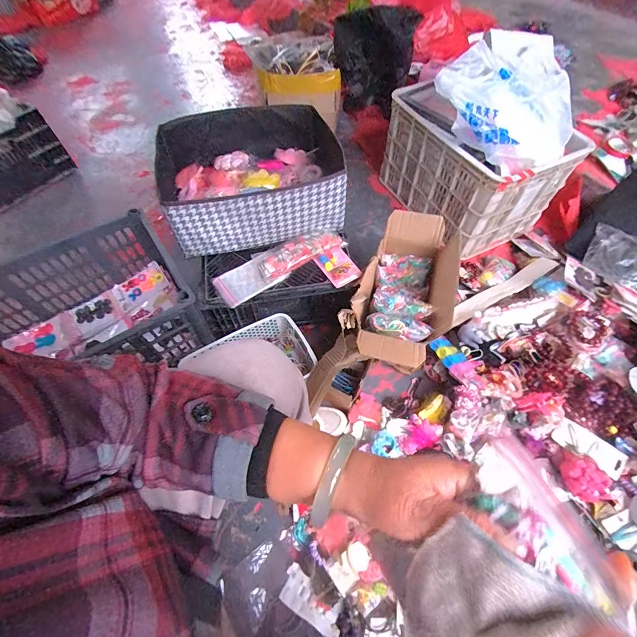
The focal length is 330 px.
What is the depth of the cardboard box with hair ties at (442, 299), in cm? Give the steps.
Opposite edges: (420, 212), (395, 366)
Actual span ≈ 36.6 cm
Span in pixels = √((420 − 395)² + (366 − 212)²) = 156 px
Distance from the camera = focal length × actual span / span in pixels = 330 × 36.6 / 156 = 77.4 cm
